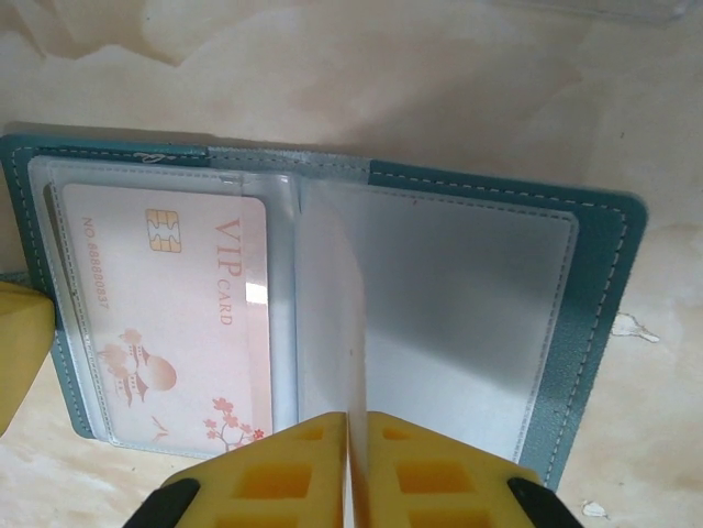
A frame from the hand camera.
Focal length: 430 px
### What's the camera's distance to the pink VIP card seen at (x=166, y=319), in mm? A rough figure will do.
around 125 mm

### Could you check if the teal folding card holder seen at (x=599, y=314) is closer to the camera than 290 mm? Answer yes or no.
yes

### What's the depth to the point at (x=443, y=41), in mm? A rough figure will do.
around 97 mm

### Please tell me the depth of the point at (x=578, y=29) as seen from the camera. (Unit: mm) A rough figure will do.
around 93 mm

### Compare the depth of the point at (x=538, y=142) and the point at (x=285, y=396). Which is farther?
the point at (x=285, y=396)

